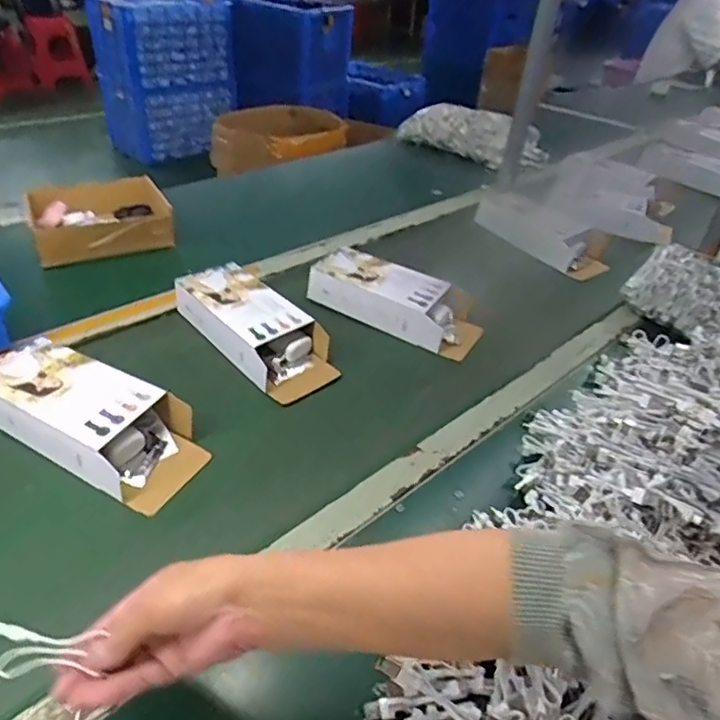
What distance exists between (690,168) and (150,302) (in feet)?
3.939

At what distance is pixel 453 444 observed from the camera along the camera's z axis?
0.654 m

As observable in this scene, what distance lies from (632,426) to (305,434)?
470 mm

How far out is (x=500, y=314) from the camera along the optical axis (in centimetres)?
115.1

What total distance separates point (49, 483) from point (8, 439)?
0.078m

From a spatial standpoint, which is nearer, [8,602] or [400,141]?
[8,602]

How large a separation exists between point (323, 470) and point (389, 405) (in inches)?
5.64

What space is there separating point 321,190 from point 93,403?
85.6 cm

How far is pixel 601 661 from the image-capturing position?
12.36 inches

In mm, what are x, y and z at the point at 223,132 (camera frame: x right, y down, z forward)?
(-568, -948, 2396)

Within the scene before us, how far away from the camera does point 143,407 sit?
59.9 centimetres

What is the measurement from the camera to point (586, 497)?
518 mm

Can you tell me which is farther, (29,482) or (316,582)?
(29,482)

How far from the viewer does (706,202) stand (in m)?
1.242

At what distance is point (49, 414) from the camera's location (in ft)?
1.895

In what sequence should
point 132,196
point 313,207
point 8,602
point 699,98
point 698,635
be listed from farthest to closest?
point 699,98 > point 313,207 > point 132,196 > point 8,602 > point 698,635

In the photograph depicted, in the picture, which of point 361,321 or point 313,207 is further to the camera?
point 313,207

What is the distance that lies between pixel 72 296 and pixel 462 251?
711 mm

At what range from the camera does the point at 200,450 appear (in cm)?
61.9

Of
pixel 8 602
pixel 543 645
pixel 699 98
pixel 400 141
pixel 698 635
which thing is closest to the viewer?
pixel 698 635

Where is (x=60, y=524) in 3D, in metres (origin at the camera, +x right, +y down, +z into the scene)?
(-0.304, 0.167, 0.584)

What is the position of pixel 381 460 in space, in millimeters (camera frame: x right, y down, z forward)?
(33, 153, 873)

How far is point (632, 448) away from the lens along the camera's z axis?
1.858ft
